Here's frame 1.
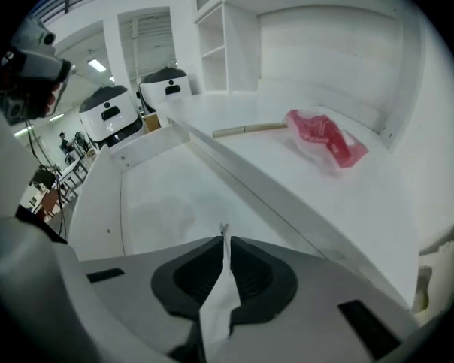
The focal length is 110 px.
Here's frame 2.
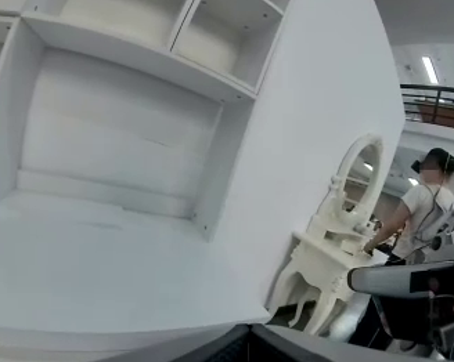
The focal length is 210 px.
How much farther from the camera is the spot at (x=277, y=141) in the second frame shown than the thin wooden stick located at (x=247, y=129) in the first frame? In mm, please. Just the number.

902

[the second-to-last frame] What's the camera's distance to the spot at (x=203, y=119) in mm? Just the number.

191

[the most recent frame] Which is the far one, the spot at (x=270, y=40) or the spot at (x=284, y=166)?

spot at (x=284, y=166)

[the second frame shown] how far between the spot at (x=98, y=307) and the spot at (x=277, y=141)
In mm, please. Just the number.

981

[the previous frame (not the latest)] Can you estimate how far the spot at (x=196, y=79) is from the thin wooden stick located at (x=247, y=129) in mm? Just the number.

1481

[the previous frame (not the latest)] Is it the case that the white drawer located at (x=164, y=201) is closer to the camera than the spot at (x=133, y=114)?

yep

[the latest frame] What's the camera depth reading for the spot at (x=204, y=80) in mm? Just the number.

652

